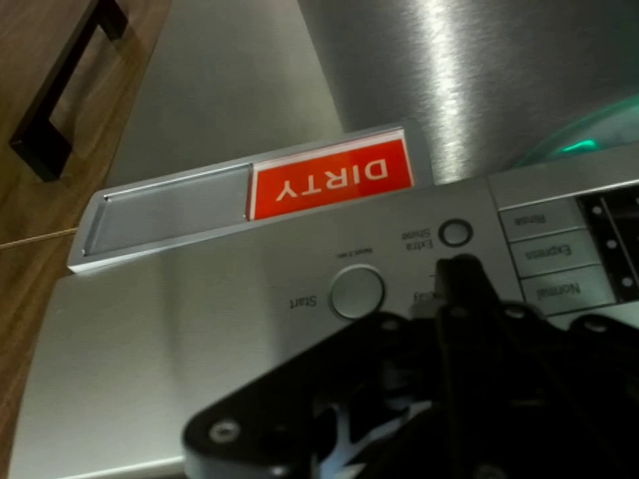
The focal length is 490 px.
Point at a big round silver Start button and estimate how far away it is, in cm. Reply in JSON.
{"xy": [357, 293], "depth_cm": 18.6}
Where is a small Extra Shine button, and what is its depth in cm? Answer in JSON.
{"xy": [454, 233], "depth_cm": 19.0}
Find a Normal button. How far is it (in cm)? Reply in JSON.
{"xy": [561, 290], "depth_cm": 17.1}
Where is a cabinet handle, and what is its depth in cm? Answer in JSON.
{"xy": [44, 146], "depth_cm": 32.2}
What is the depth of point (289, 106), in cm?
29.0
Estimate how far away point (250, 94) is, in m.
0.306
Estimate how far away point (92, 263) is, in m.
0.226
